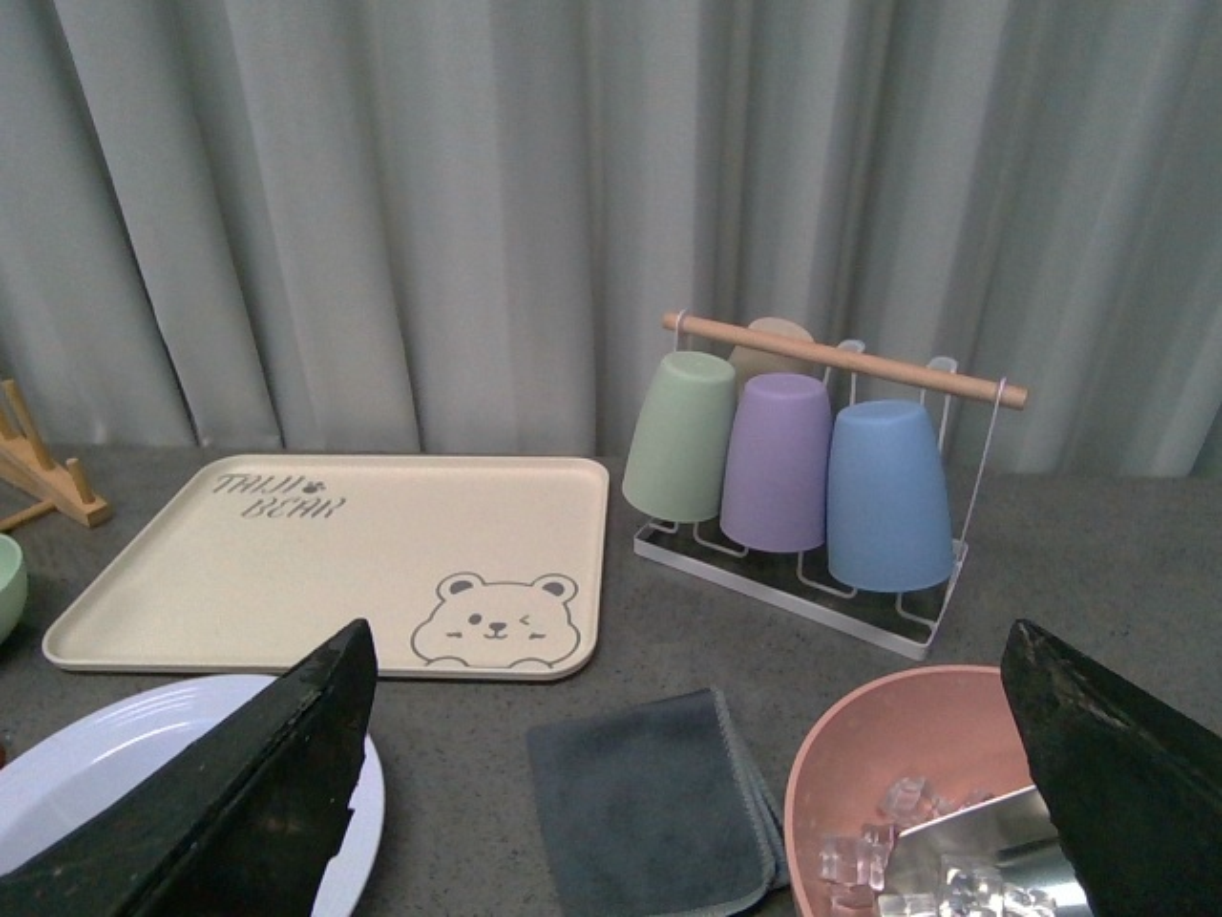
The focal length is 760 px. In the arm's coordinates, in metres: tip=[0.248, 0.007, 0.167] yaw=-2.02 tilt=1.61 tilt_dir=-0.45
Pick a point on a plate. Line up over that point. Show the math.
Plate: at (79, 772)
Spot straight below the gripper: below the image
Offset right in the image ~ -0.305 m
Offset up in the image ~ 0.204 m
Image right, in the arm's axes = (cos(yaw), sin(yaw)) = (cos(-2.02), sin(-2.02)) = (-0.434, -0.901)
Image up, in the arm's axes = (-sin(yaw), cos(yaw)) = (0.901, -0.434)
Move = offset right * image right + offset up * image up = -0.305 * (-0.434, -0.901) + 0.204 * (0.901, -0.434) = (0.316, 0.186) m
Target = tip + move = (0.248, 0.007) + (0.316, 0.186) = (0.564, 0.193) m
Distance to move = sqrt(0.316**2 + 0.186**2) = 0.367 m
Lined up already (within 0.02 m)? 0.367 >= 0.02, so no
